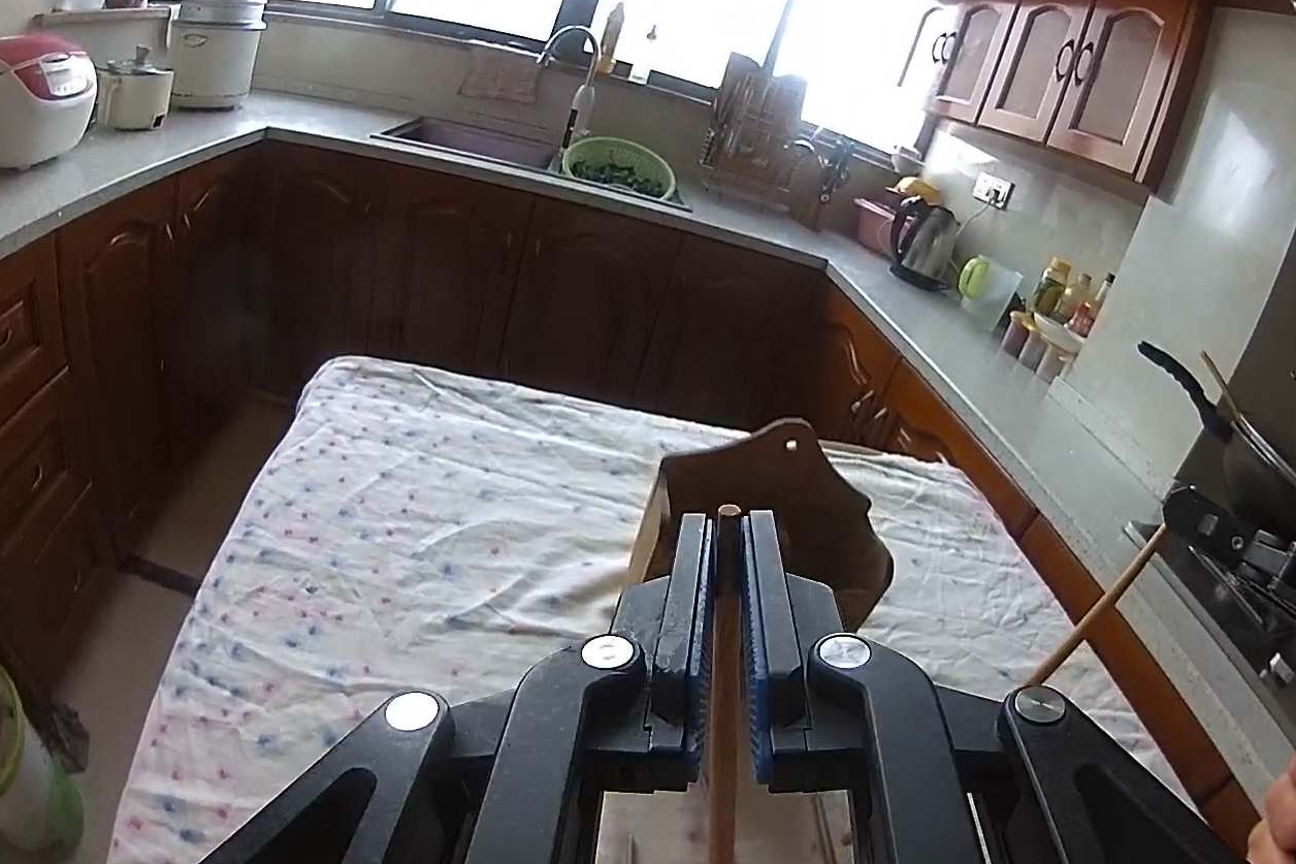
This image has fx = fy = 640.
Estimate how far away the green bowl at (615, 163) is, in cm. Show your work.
Physical size ~ 30.4 cm
Opposite edges: (566, 151), (675, 177)
Apparent size = sqrt((675 - 566)**2 + (177 - 151)**2) = 112 px
Distance from the camera = focal length * physical size / apparent size = 640 * 30.4 / 112 = 173.7 cm
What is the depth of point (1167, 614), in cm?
54.6
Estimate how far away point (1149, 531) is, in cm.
70.2
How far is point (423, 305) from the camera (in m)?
1.431
